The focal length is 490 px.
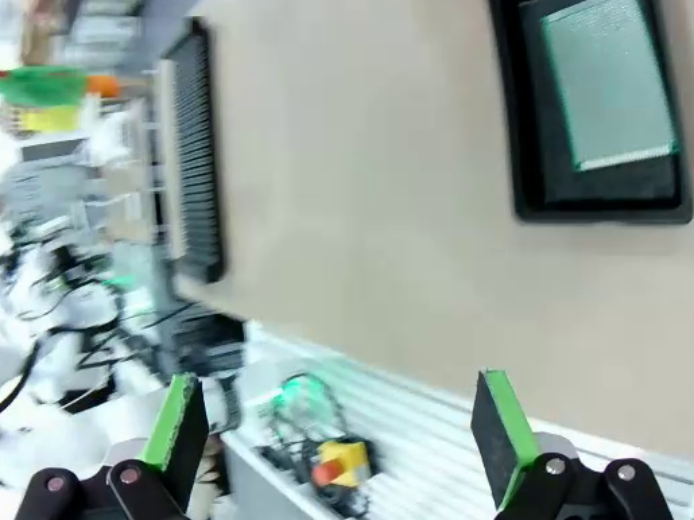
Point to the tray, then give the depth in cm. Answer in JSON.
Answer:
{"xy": [511, 103], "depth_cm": 33.2}

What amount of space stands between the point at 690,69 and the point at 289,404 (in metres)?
0.943

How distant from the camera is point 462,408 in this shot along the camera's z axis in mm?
646

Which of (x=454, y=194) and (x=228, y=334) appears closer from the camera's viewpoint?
(x=454, y=194)

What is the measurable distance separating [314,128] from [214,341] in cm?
196.1

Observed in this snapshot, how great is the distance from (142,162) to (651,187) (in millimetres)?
1853

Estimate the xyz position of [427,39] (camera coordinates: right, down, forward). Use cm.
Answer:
(7.8, -20.6, 41.9)

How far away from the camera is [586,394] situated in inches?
13.44

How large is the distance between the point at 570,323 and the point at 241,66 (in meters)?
0.606

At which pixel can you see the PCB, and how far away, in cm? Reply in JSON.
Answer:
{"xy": [607, 76], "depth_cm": 28.2}

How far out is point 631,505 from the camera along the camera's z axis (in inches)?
2.94

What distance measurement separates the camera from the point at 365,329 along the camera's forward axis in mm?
558

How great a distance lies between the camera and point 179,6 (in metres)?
3.440

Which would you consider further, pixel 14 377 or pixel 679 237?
pixel 14 377

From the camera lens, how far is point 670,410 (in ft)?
0.928

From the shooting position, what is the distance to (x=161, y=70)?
1.028 m

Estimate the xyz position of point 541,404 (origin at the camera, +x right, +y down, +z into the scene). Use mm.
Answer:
(165, 123, 377)

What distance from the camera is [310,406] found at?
96.9 centimetres
